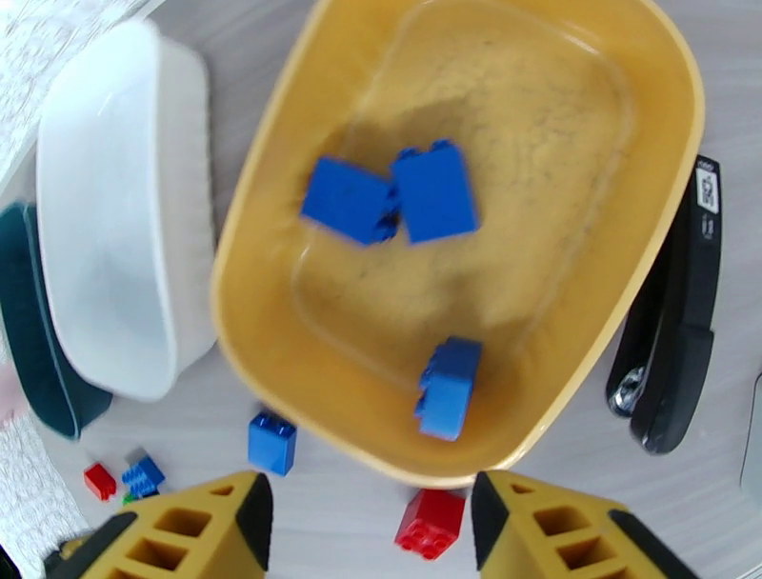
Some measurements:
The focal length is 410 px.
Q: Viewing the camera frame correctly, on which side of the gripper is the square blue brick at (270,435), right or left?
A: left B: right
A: A
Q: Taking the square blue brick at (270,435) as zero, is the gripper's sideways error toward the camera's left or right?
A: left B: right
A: B
